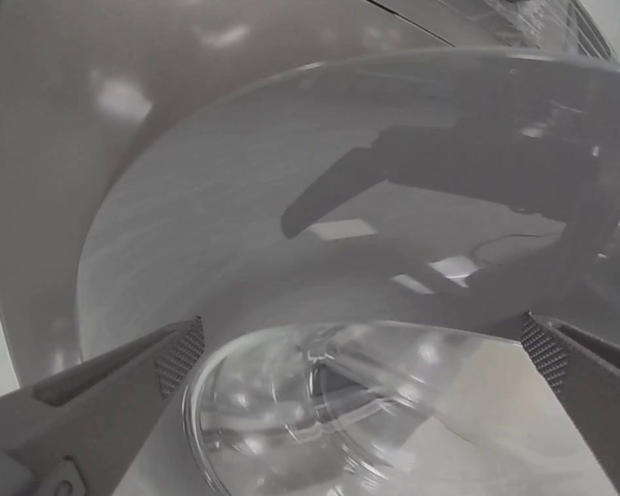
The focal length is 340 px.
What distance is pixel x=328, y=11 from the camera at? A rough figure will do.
Close to 0.16 m.

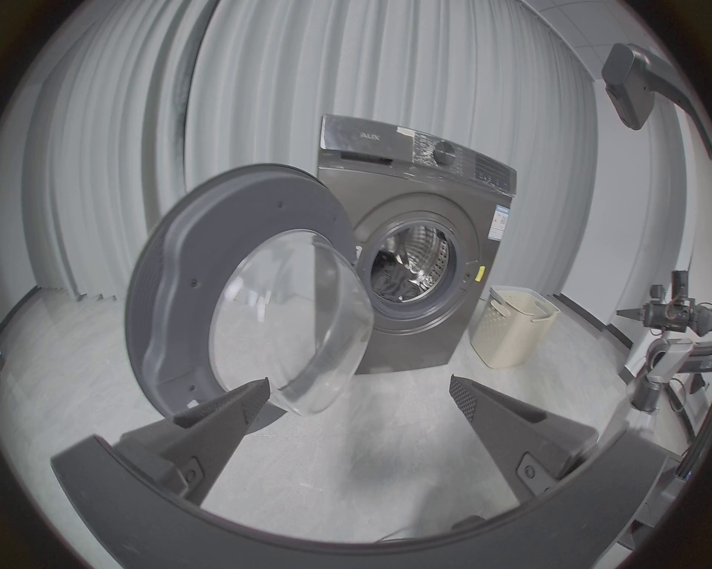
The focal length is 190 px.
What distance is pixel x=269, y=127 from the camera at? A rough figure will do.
Close to 0.68 m.

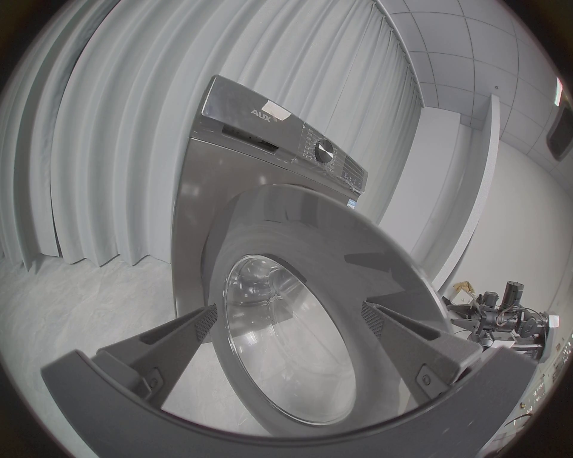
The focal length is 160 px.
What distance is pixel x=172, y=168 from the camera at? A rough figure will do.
Close to 0.60 m.

